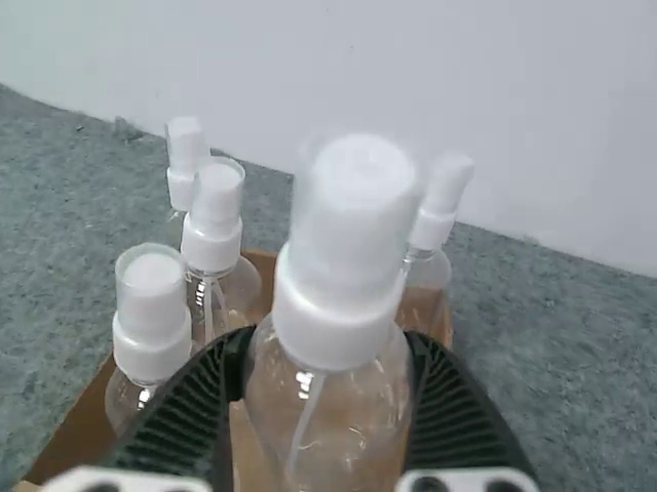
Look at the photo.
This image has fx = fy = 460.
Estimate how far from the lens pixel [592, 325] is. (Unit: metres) About 0.393m
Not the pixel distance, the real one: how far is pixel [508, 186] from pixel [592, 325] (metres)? About 0.147m
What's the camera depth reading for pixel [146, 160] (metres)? About 0.505m
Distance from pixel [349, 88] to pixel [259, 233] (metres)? About 0.166m
